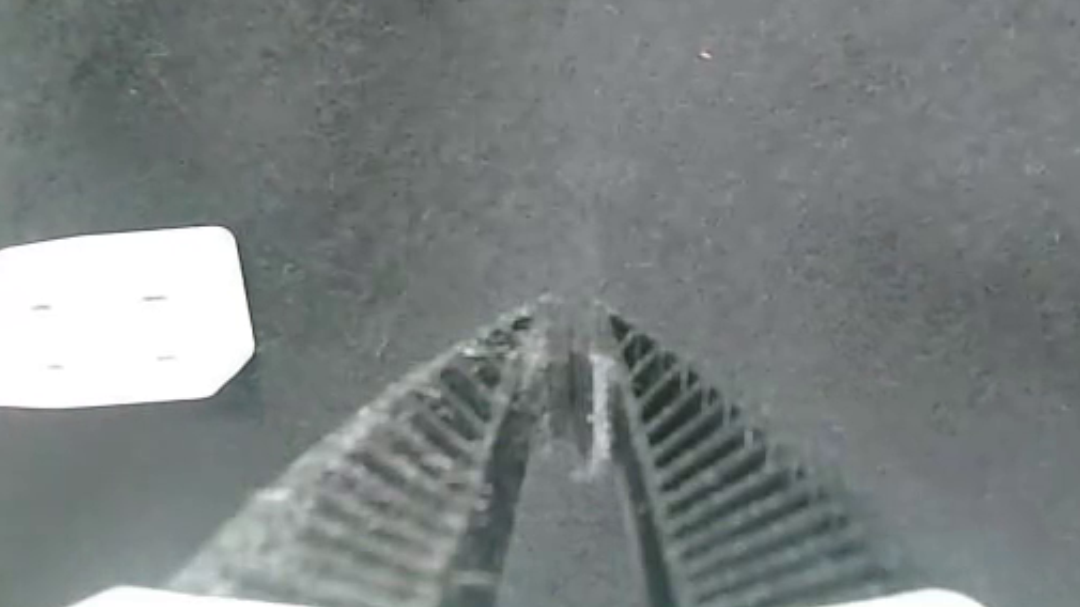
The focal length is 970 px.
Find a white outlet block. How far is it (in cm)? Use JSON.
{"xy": [101, 313], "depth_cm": 20.1}
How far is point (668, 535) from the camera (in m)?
0.087
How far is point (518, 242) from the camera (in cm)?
19.7
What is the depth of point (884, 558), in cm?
8.4
